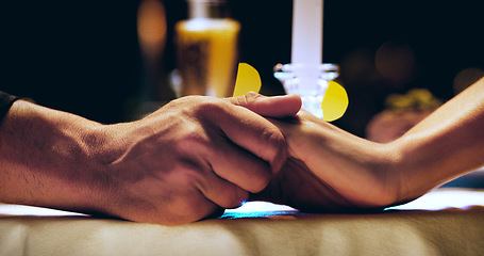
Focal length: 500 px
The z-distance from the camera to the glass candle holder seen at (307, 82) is 53.7 centimeters.
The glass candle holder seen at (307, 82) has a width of 6.0 centimeters.
